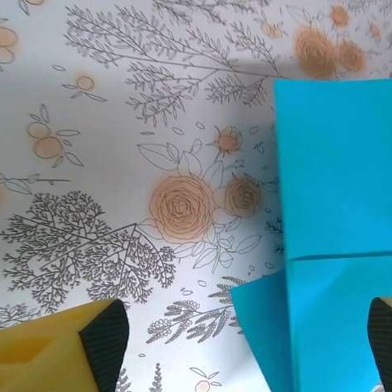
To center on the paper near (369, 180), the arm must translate right.
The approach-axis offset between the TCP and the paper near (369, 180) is 7.9 cm.
